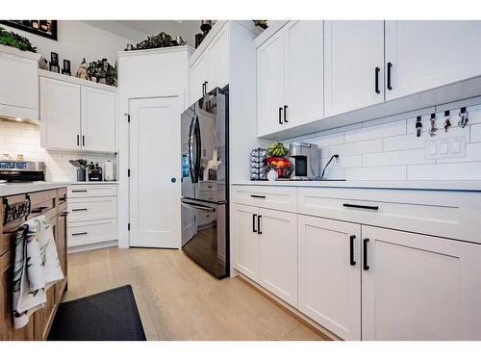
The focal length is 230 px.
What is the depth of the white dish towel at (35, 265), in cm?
78.4
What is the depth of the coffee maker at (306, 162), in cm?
193.0
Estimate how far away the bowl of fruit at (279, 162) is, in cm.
209.4
